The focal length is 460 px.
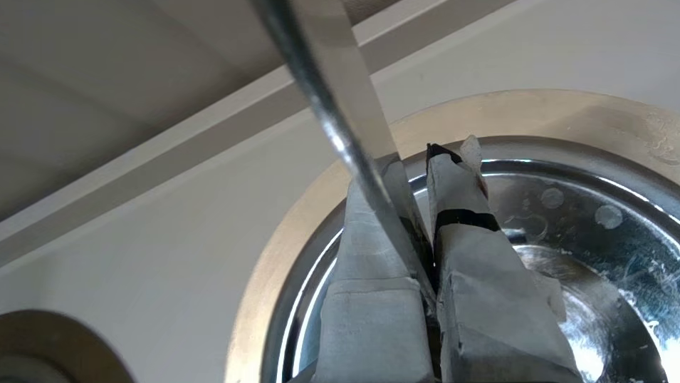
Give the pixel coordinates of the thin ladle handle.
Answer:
[332, 66]

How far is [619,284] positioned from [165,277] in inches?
10.94

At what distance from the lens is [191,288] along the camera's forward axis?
31.4cm

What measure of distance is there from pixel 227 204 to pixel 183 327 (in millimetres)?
84

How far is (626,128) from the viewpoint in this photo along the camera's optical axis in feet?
0.685

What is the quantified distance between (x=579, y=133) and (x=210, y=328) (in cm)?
24.4

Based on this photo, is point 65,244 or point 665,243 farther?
point 65,244

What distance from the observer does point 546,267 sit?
0.694 feet

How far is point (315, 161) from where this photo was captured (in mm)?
295

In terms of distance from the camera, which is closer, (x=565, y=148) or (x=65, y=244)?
(x=565, y=148)

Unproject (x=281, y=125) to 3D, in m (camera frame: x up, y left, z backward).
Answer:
(0.044, 0.039, -0.313)

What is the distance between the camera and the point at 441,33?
0.268m

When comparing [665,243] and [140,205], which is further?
[140,205]

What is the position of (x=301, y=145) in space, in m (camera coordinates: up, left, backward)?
(0.030, 0.024, -0.302)

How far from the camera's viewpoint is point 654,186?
0.639 feet

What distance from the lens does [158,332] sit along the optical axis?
1.037ft

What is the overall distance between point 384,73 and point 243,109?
0.302ft

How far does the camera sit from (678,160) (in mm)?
195
